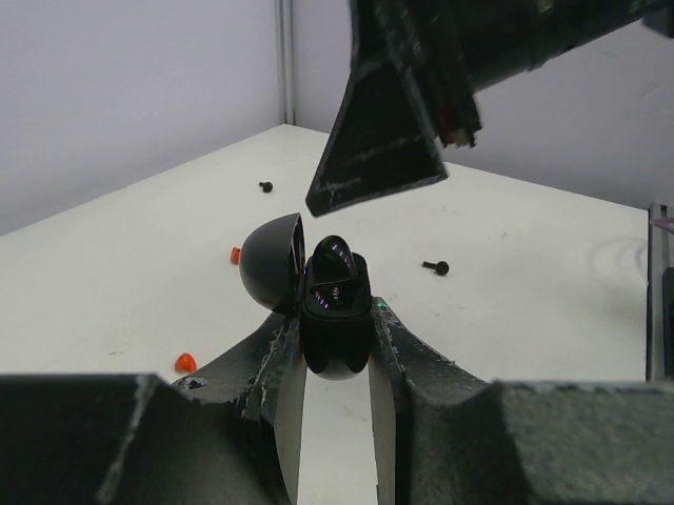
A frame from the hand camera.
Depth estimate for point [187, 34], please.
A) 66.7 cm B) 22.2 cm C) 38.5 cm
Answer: A)
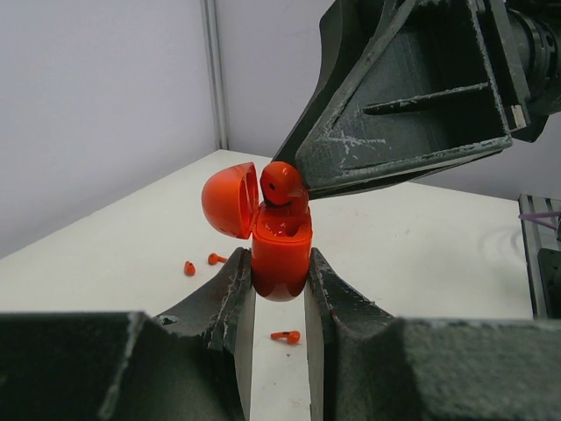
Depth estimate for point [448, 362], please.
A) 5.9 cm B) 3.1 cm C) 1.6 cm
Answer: B)
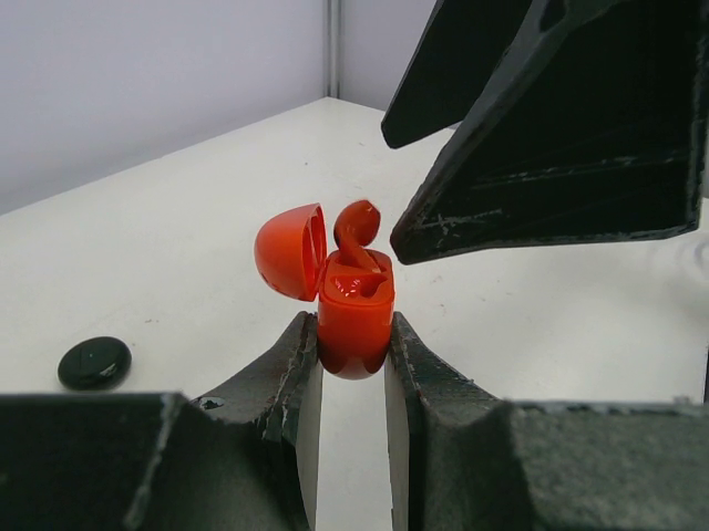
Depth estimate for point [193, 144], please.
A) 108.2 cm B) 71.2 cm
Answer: B)
